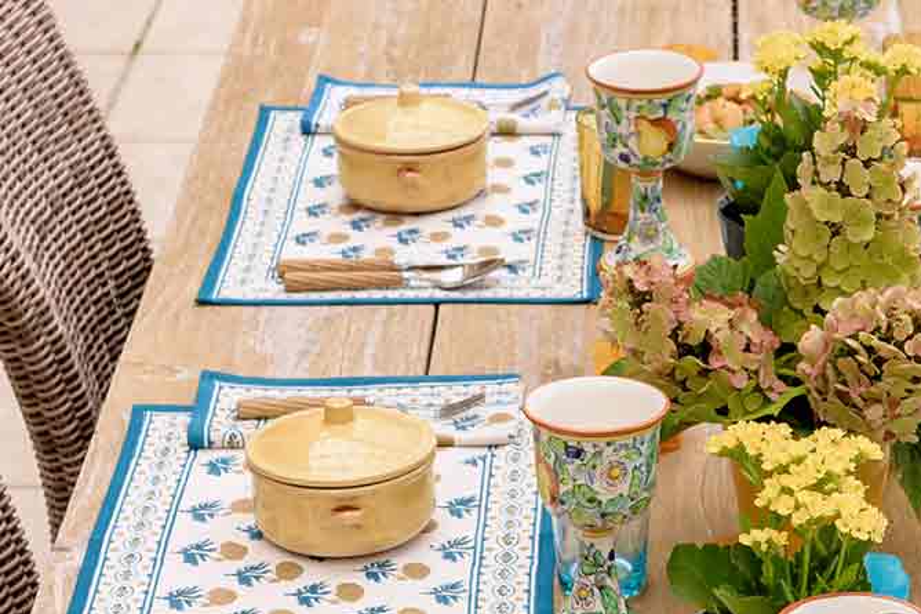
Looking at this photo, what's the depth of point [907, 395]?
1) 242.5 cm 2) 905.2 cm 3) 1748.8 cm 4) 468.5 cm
1) 242.5 cm
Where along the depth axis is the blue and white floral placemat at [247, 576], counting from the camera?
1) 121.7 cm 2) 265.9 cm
2) 265.9 cm
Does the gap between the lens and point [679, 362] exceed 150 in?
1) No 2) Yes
1) No
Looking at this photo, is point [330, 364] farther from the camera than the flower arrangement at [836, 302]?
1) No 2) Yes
2) Yes
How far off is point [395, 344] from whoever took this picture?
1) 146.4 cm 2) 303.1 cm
2) 303.1 cm
